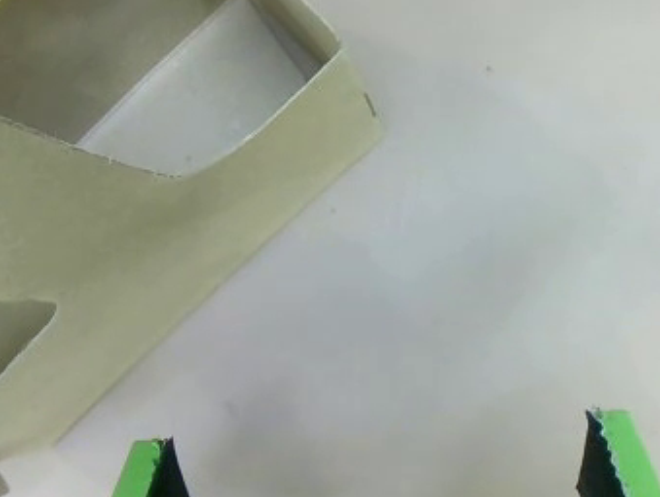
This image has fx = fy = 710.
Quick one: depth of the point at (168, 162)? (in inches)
10.3 in
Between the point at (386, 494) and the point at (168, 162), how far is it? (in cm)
14.6 cm
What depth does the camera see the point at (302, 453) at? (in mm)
242 mm
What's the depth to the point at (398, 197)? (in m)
0.244 m
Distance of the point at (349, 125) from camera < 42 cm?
Yes
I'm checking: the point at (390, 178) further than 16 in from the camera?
No
